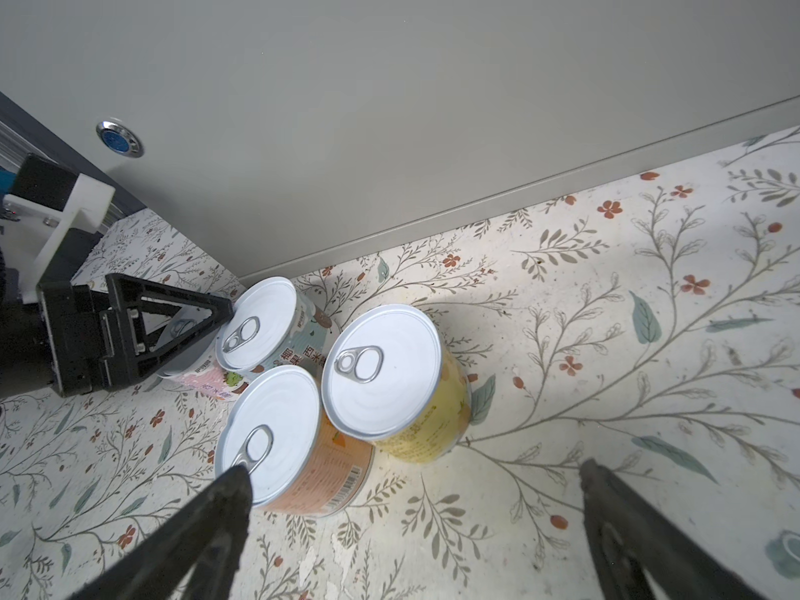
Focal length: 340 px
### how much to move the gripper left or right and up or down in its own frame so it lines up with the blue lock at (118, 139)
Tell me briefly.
You'd move 8.5 inches left and 2.7 inches up.

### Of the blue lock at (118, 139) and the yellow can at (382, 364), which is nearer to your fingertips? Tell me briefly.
the yellow can

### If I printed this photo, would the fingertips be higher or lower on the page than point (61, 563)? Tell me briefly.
The fingertips are higher in the photo.

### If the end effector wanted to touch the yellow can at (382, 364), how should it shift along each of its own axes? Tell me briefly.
You'd move 0.7 inches left, 1.3 inches down and 3.6 inches forward.

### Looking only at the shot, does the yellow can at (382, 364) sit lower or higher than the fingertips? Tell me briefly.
In the shot, the yellow can at (382, 364) appears higher than the fingertips.

